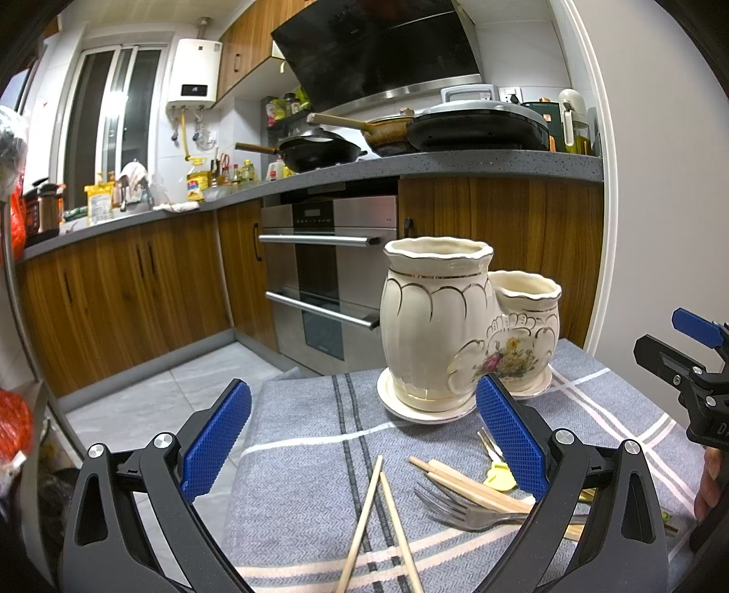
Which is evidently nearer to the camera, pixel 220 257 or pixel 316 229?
pixel 316 229

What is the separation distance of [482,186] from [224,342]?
1463 millimetres

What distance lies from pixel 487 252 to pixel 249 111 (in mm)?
1999

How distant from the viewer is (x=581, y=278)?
392 millimetres

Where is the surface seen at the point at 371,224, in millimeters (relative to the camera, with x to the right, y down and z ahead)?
(17, -188, 666)

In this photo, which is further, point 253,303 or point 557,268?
point 253,303

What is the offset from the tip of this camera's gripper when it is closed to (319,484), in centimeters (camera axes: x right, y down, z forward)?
(-3.3, 10.0, 4.3)

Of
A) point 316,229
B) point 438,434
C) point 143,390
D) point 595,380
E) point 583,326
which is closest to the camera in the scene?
point 438,434

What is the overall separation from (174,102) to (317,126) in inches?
39.79

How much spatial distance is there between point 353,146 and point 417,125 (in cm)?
68.4

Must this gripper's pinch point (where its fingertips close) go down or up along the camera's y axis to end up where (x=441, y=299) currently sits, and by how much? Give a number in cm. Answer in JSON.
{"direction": "up", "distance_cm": 3.6}

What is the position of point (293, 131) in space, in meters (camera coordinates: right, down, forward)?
(-0.443, -1.051, 1.471)

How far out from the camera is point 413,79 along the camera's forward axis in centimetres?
89.0

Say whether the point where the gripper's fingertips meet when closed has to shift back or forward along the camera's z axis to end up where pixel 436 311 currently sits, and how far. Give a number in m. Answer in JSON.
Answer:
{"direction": "forward", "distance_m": 0.053}

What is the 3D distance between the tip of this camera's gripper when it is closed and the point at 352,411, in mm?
142

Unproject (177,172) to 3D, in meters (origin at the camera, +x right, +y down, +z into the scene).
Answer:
(-1.233, -0.845, 1.397)

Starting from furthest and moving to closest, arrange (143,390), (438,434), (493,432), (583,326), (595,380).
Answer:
(143,390) > (583,326) > (595,380) > (438,434) > (493,432)

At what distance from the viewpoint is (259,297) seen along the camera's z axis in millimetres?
1133

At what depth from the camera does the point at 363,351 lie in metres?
0.816

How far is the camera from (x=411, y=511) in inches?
5.90

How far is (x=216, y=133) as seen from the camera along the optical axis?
5.011ft

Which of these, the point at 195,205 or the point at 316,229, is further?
the point at 195,205

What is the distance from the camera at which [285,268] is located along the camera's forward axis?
947mm

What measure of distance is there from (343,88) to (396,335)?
4.493 feet

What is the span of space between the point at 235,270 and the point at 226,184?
667 mm

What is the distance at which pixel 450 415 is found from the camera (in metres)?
0.212

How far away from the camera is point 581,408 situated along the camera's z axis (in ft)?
0.693
